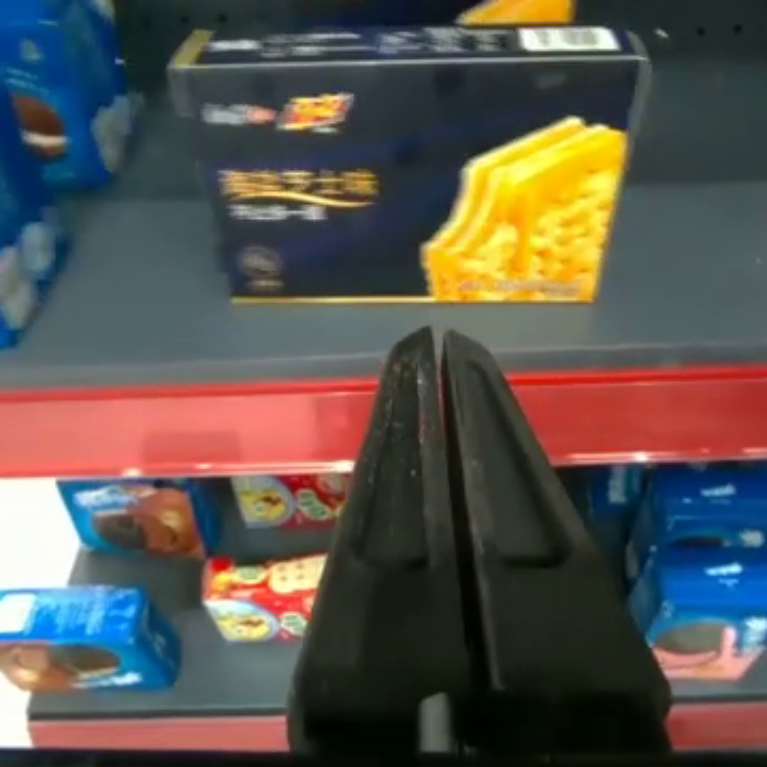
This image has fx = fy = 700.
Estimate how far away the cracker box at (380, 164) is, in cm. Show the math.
Physical size ≈ 14.8 cm
Opposite edges: (199, 164), (625, 164)
Size in pixels = 625 - 199 = 426 px
Distance from the camera = focal length × physical size / size in pixels = 700 × 14.8 / 426 = 24.3 cm
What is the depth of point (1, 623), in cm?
52.0
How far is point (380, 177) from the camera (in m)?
0.245
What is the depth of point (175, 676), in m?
0.574
